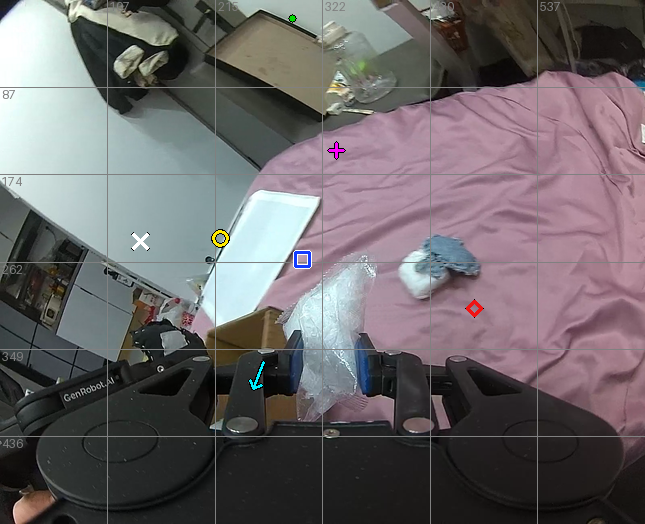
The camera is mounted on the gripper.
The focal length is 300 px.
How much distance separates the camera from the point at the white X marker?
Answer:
around 1.308 m
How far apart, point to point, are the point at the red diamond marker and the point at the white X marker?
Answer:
around 1.532 m
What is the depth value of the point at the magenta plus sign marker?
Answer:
around 0.575 m
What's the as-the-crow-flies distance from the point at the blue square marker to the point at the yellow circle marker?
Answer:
around 1.321 m
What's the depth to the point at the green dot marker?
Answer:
around 0.797 m
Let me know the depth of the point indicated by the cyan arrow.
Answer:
around 0.072 m
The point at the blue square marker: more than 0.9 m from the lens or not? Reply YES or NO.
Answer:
NO
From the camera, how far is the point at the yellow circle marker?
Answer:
around 1.653 m
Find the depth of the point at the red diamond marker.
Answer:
around 0.272 m
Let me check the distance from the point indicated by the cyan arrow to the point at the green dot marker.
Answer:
around 1.172 m
